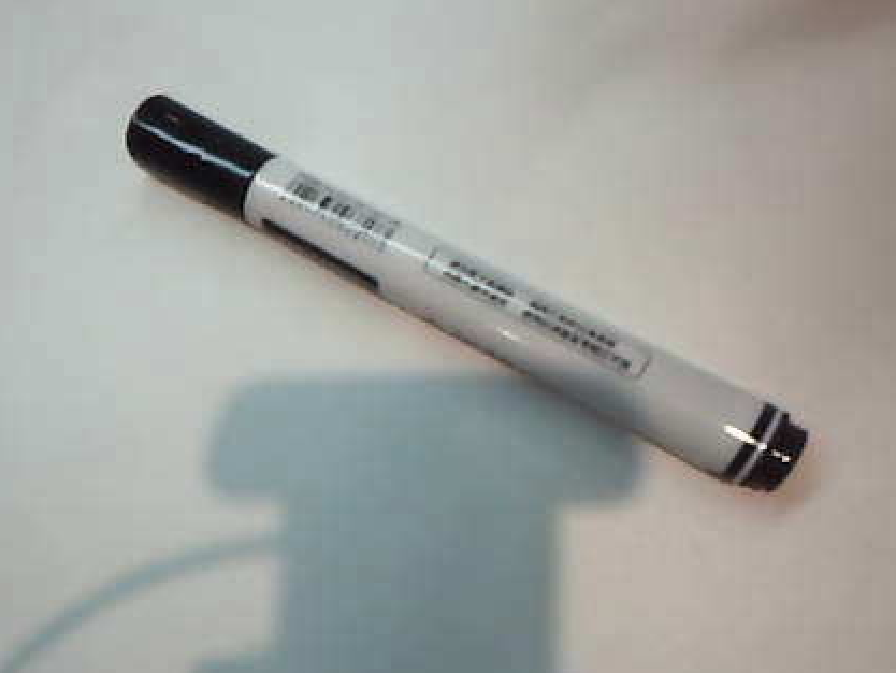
**Width of the loose marker at pixel <460, 291> please. Answer in millimeters.**
Looks like 14 mm.

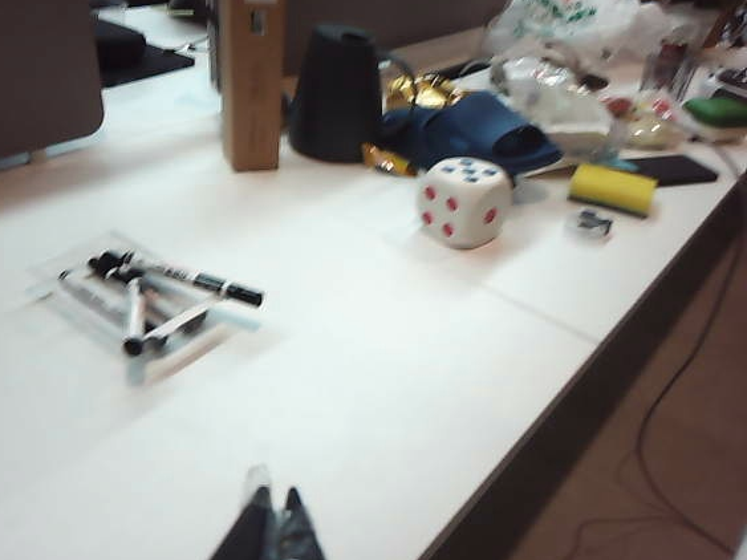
**Width of the yellow sponge at pixel <613, 189> please. Answer in millimeters.**
Looks like 47 mm.

